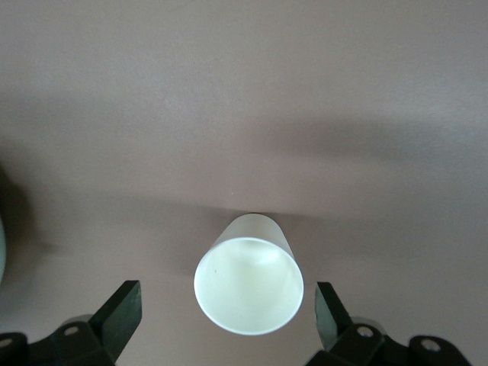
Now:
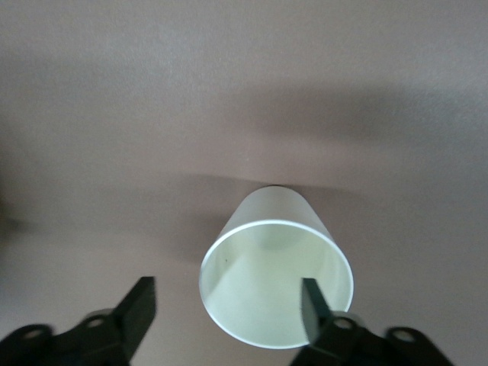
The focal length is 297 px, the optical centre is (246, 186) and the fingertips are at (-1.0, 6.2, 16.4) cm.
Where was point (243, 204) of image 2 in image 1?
[229, 227]
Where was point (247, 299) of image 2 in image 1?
[232, 301]
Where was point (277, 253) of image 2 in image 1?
[254, 267]
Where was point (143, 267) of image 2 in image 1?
[150, 280]
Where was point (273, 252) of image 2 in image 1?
[251, 267]
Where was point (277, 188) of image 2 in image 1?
[255, 215]
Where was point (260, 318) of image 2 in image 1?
[242, 314]
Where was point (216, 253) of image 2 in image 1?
[207, 264]
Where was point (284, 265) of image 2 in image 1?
[261, 276]
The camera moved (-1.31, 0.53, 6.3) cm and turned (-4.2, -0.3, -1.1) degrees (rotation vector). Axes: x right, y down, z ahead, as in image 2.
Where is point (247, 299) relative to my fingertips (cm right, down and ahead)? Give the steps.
Same point in image 1: (232, 301)
Lens distortion: small
Without the rotation = (232, 301) rotated by (4.2, 0.3, 1.1) degrees = (232, 276)
Parallax in y = 276 − 299 = -23 px
Pixels from centre = 276 − 186 = 90 px
Depth = (focal length × move down − pixels from centre × move ahead) / parallax = (297 × 0.53 − 90 × 6.3) / (-23) = (157.41 − 567) / (-23) = -409.59 / (-23) = 17.8 cm
Right of the camera = (x − centre x) × depth / focal length = (247 − 246) × 17.8 / 297 = 0.1 cm
Down from the camera = (y − centre y) × depth / focal length = (299 − 186) × 17.8 / 297 = 6.8 cm
From the fingertips = (right, down, depth) − fingertips = (0.1, 6.8, 17.8) − (-1.0, 6.2, 16.4) = (1.1, 0.6, 1.4) cm
Between the fingers? maybe
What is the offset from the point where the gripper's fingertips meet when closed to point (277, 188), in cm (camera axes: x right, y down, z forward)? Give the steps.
Same point in image 1: (255, 215)
Lens distortion: small
Without the rotation = (255, 215) rotated by (4.2, 0.3, 1.1) degrees = (256, 193)
Parallax in x = 256 − 277 = -21 px
Pixels from centre = 256 − 246 = 10 px
Depth = (focal length × move right − pixels from centre × move ahead) / parallax = (297 × (-1.31) − 10 × 6.3) / (-21) = (-389.07 − 63) / (-21) = -452.07 / (-21) = 21.5 cm
Right of the camera = (x − centre x) × depth / focal length = (277 − 246) × 21.5 / 297 = 2.2 cm
Down from the camera = (y − centre y) × depth / focal length = (188 − 186) × 21.5 / 297 = 0.1 cm
From the fingertips = (right, down, depth) − fingertips = (2.2, 0.1, 21.5) − (-1.0, 6.2, 16.4) = (3.2, -6.1, 5.1) cm
Between the fingers? no
